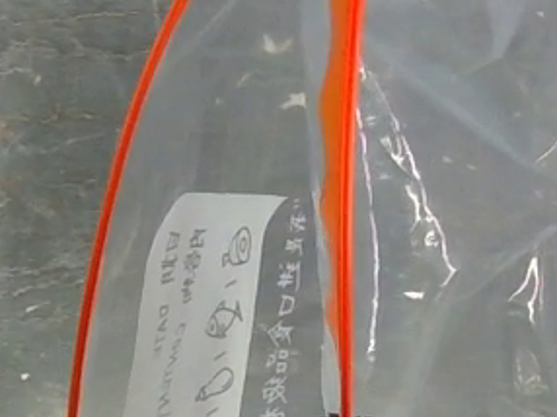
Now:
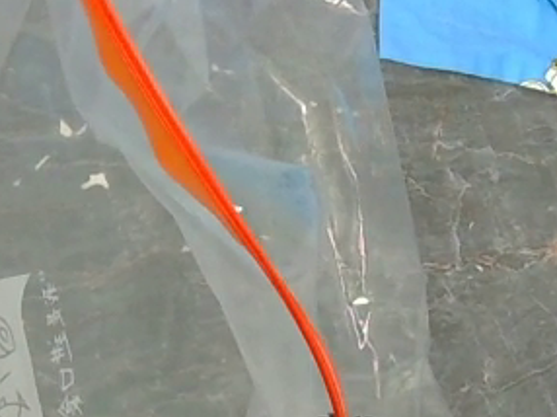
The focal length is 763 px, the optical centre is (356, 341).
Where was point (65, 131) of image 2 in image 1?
[268, 47]
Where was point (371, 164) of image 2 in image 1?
out of view
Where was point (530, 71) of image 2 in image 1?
out of view
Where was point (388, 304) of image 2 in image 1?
out of view
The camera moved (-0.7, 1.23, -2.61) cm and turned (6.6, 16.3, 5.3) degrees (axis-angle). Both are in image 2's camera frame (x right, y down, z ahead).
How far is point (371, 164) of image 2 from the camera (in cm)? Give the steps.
In image 1: out of view, so can't triangulate
Depth ≈ 36.2 cm
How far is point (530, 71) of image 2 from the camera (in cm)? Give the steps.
In image 1: out of view, so can't triangulate
Depth ≈ 39.7 cm
